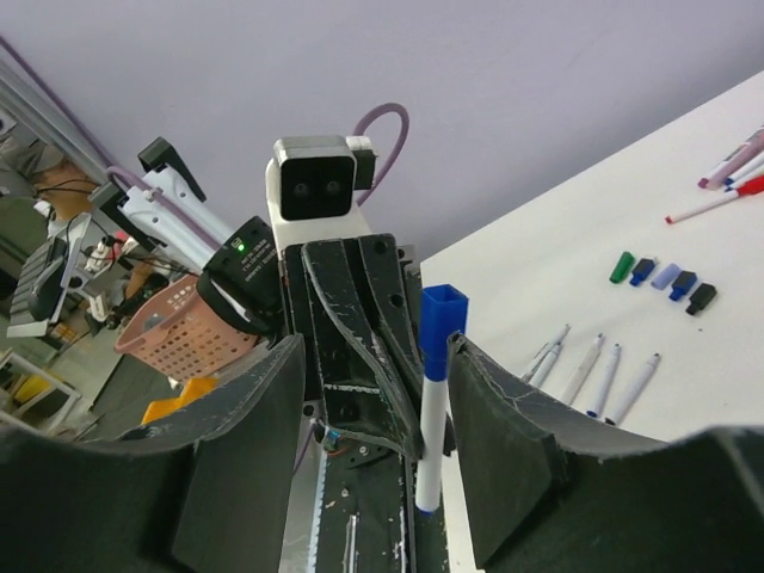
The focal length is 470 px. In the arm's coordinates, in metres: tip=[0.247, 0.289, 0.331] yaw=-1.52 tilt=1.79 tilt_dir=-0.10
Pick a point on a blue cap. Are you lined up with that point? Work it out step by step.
Blue cap: at (444, 305)
Where the gripper would land if lowered vertically: (427, 396)
Error right in the picture ≈ 0.023 m
Error up in the picture ≈ 0.006 m
Picture right, in the arm's axes = (cos(yaw), sin(yaw)) = (cos(-1.52), sin(-1.52)) = (0.051, -0.999)
Picture up, in the arm's axes = (-sin(yaw), cos(yaw)) = (0.999, 0.051)
Move = error right × picture right + error up × picture up = 0.023 × (0.051, -0.999) + 0.006 × (0.999, 0.051) = (0.007, -0.023) m
Goal = tip + move = (0.247, 0.289) + (0.007, -0.023) = (0.254, 0.266) m
Length of the move = √(0.007² + (-0.023)²) = 0.024 m
Lined up (within 0.02 m)? 0.024 ≥ 0.02, so no
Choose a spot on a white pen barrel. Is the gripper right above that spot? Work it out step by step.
White pen barrel: at (433, 390)
Where the gripper would land if lowered vertically: (427, 396)
Error right in the picture ≈ 0.002 m
Error up in the picture ≈ 0.001 m
Picture right, in the arm's axes = (cos(yaw), sin(yaw)) = (cos(-1.52), sin(-1.52)) = (0.051, -0.999)
Picture up, in the arm's axes = (-sin(yaw), cos(yaw)) = (0.999, 0.051)
Move = error right × picture right + error up × picture up = 0.002 × (0.051, -0.999) + 0.001 × (0.999, 0.051) = (0.001, -0.002) m
Goal = tip + move = (0.247, 0.289) + (0.001, -0.002) = (0.248, 0.287) m
Length of the move = √(0.001² + (-0.002)²) = 0.002 m
Lined up (within 0.02 m)? 0.002 < 0.02, so yes
